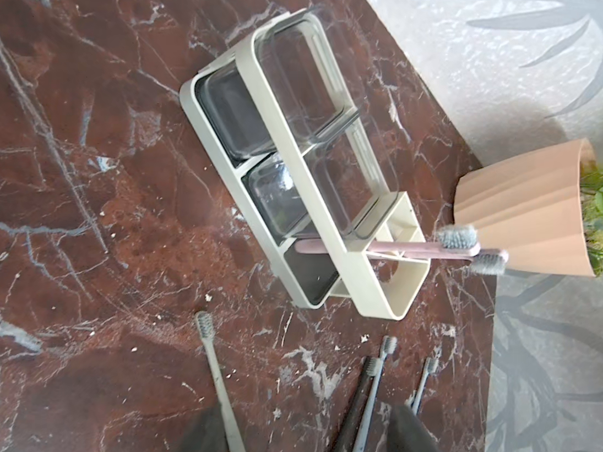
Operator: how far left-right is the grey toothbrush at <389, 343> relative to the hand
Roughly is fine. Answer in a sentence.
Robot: Laterally, the grey toothbrush at <389, 343> lies away from the gripper tips by 106 mm to the right.
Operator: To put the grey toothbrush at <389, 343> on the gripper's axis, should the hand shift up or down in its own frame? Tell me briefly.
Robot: Move down.
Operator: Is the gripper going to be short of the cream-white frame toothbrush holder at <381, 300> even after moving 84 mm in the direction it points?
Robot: yes
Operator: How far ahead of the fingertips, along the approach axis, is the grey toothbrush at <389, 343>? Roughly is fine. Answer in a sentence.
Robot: To be level with the grey toothbrush at <389, 343>, the gripper must still advance 281 mm.
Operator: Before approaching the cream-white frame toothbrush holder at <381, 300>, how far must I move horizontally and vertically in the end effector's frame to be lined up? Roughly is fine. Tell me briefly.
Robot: You'd move 60 mm to the right and 98 mm down.
